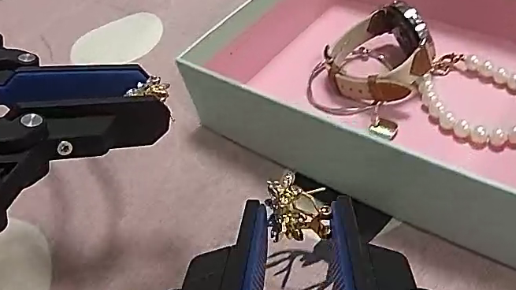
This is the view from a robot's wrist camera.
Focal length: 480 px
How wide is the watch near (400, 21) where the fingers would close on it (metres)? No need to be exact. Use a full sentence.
Side to side, the width of the watch near (400, 21) is about 0.06 m.

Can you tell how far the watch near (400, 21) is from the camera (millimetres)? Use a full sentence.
From the viewpoint of this photo, the watch near (400, 21) is 270 mm away.

